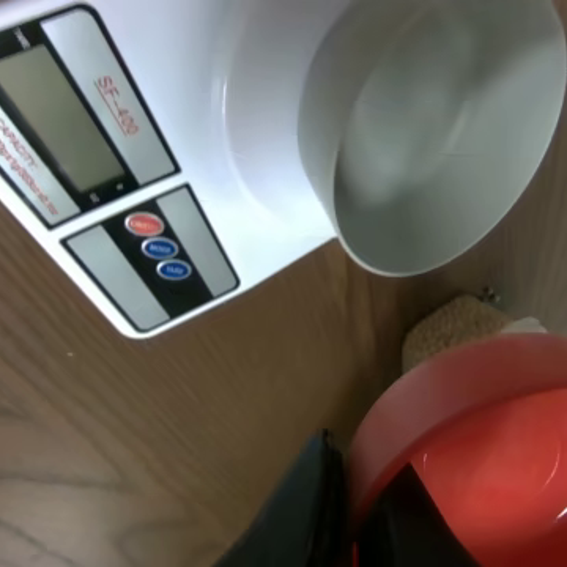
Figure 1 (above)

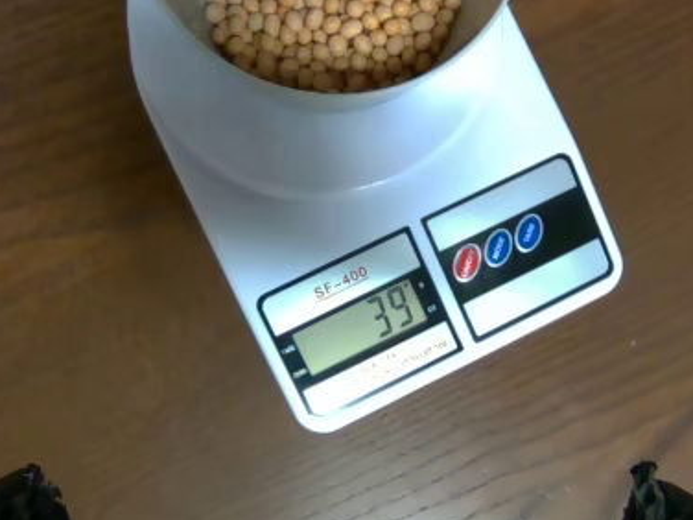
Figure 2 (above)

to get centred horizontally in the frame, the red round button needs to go left.
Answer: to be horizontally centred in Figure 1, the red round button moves right.
